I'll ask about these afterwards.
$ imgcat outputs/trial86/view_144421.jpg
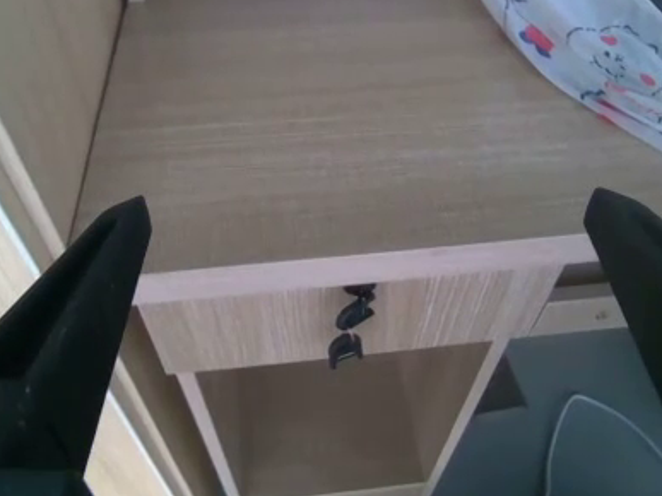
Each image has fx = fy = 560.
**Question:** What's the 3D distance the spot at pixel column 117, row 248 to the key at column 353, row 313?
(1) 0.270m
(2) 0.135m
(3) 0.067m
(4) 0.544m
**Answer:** (1)

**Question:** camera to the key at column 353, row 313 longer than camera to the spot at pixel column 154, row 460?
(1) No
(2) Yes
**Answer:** (1)

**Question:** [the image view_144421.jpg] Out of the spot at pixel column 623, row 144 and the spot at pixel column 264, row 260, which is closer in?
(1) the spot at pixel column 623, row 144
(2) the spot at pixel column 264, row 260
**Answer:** (2)

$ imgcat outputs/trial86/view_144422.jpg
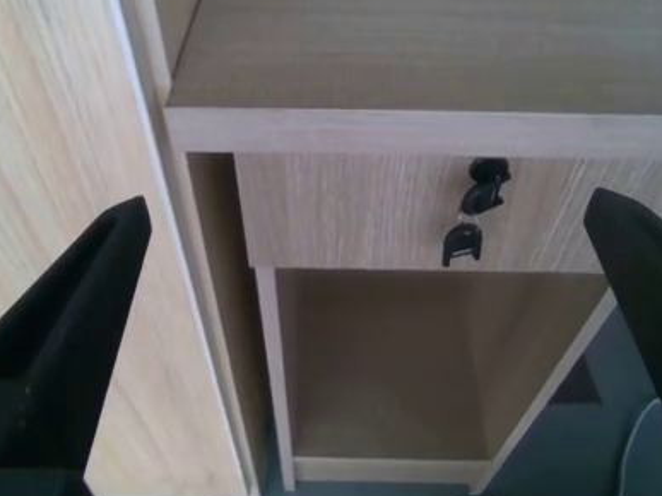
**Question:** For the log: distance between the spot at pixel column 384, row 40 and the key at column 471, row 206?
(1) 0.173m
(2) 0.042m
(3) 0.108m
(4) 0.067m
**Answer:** (3)

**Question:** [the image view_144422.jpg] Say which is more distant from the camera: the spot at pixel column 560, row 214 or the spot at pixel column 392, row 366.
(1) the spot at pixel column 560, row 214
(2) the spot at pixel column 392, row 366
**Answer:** (2)

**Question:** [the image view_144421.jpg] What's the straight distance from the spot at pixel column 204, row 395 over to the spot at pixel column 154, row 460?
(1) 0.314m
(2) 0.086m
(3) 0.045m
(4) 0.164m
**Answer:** (2)

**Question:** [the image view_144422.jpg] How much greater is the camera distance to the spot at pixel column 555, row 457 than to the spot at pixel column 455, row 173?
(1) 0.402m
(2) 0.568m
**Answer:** (2)

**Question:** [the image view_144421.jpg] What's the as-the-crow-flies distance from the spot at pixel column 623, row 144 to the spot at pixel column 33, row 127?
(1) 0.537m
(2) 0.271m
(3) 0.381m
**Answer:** (3)

